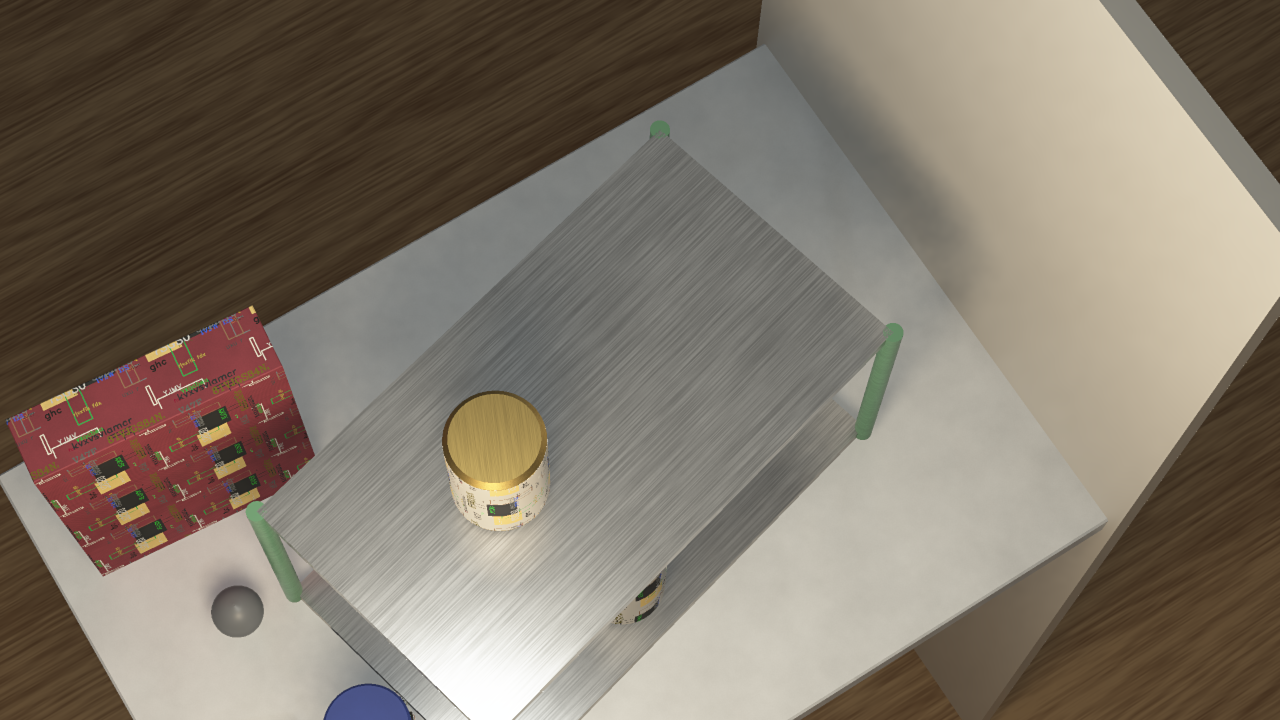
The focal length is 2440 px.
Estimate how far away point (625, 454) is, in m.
1.825
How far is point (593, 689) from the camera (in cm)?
199.3
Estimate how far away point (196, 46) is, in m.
3.161
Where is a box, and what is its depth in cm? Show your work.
Position in the image: (166, 442)
Edge pixels: (47, 501), (290, 388)
Apparent size = √((290 − 47)² + (501 − 388)²) = 268 px
Actual size ≈ 19.9 cm
Depth = focal length × actual size ÷ apparent size = 2440 × 19.9 ÷ 268 = 181.2 cm
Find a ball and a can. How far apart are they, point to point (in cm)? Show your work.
Ball: at (237, 611), depth ≈ 198.0 cm
Can: at (497, 460), depth ≈ 170.6 cm
Offset in the image plane ≈ 26.3 cm
Depth offset = 198.0 − 170.6 = 27.4 cm
Total distance = √(offset in the image plane² + depth offset²) = √(26.3² + 27.4²) = 38.0 cm
